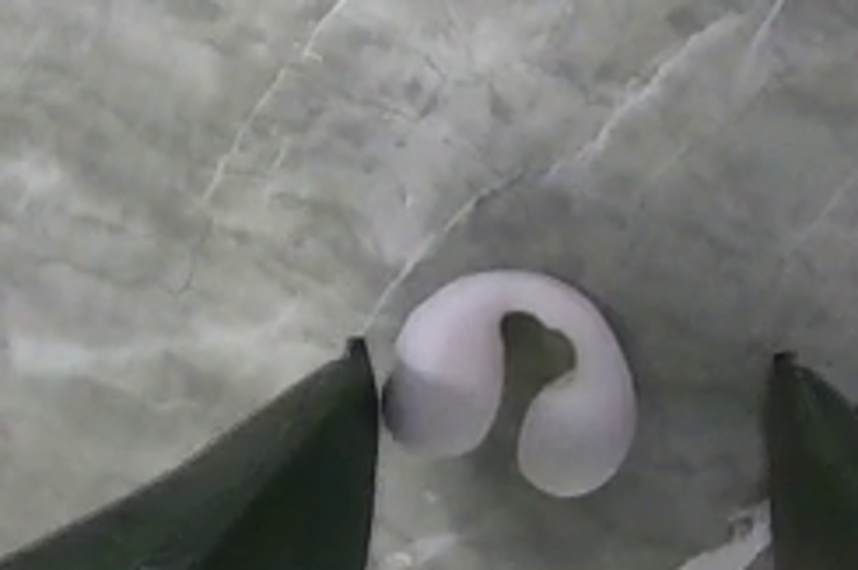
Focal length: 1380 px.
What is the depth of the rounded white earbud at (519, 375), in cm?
15.2
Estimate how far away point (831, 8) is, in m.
0.134
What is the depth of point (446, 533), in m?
0.169
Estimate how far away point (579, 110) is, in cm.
14.2
